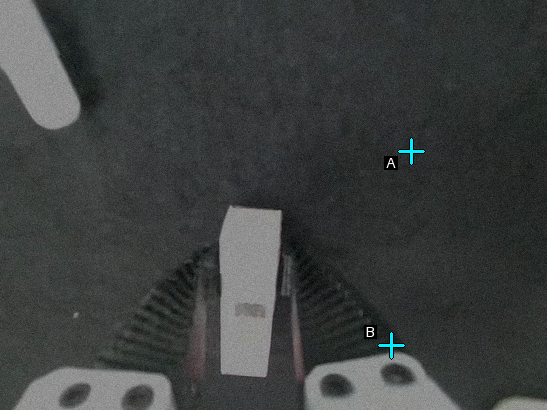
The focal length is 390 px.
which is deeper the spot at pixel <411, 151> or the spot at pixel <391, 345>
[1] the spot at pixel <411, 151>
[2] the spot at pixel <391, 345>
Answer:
[1] the spot at pixel <411, 151>
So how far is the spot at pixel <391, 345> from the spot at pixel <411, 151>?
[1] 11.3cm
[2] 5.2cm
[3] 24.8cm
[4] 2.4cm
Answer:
[2] 5.2cm
